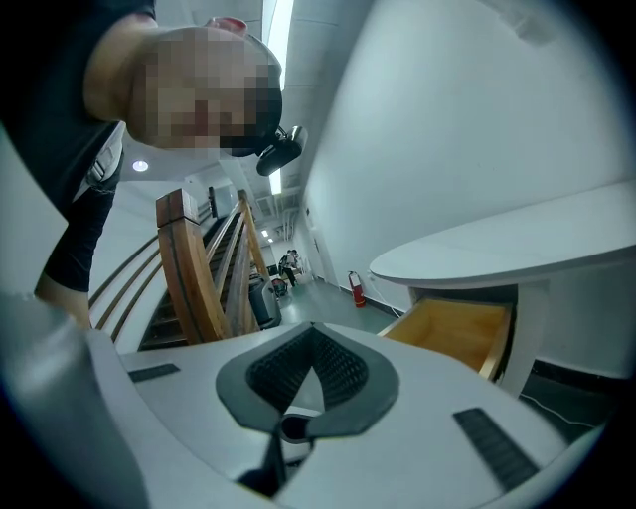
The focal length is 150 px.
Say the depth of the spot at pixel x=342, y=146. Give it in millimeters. ~1271 mm
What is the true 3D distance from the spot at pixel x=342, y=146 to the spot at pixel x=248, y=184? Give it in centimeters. ~215.1 cm
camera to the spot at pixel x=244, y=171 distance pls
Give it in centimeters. ~231.0 cm
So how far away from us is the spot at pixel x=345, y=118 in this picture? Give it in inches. ~41.1 in
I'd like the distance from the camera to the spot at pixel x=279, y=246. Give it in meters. ~5.573 m
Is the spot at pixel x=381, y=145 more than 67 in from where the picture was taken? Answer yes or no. no
